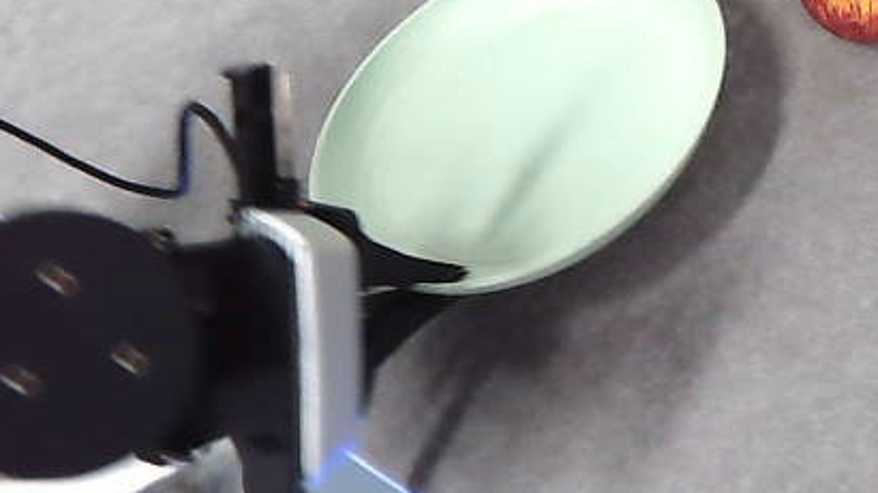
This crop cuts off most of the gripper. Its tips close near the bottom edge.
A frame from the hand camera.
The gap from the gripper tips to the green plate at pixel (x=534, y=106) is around 13.2 inches.
